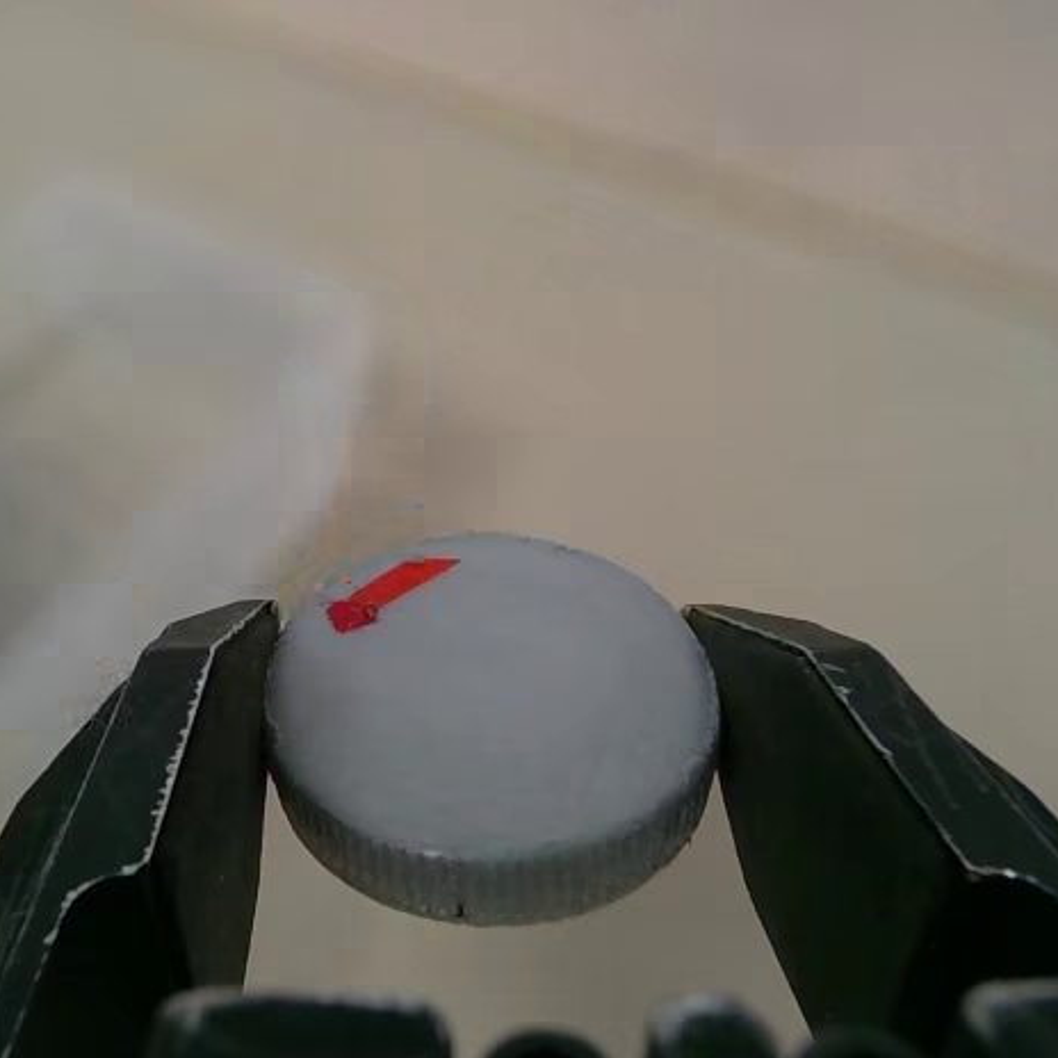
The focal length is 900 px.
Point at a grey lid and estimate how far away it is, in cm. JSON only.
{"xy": [493, 719], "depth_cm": 8.5}
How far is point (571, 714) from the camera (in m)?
0.085
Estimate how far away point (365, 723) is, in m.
0.086
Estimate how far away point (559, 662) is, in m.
0.090
